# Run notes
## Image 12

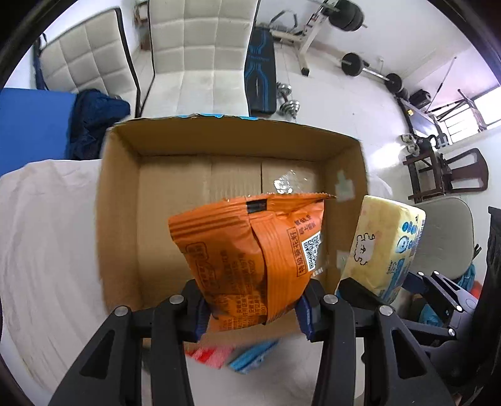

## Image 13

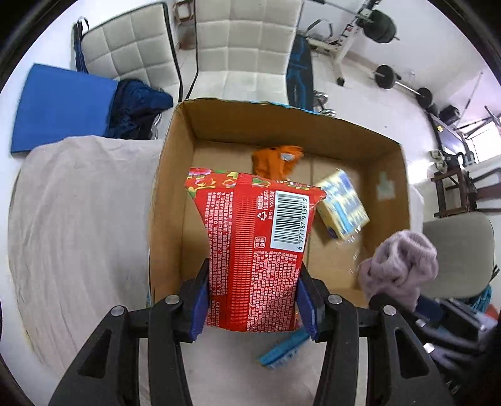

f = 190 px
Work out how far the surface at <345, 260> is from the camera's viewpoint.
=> 30.2 cm
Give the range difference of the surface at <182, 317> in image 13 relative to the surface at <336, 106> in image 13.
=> -114.9 cm
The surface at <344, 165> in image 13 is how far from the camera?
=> 32.0 cm
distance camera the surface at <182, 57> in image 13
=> 114.5 cm
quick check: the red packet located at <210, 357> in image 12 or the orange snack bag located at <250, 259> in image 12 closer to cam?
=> the orange snack bag
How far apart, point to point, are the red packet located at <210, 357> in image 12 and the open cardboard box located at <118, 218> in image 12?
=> 25.6 cm
